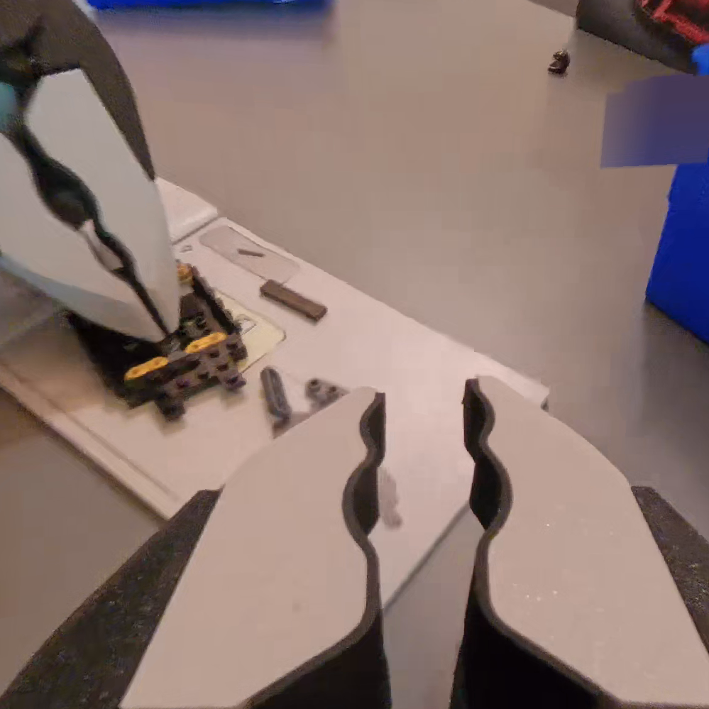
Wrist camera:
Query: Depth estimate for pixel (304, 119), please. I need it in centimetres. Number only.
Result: 38.4
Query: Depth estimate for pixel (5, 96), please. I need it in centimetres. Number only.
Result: 23.9
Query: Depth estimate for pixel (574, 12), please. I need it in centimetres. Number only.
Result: 49.6
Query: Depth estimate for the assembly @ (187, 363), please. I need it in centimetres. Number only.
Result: 23.6
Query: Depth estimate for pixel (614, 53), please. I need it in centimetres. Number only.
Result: 44.1
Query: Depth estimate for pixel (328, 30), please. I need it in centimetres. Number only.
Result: 47.8
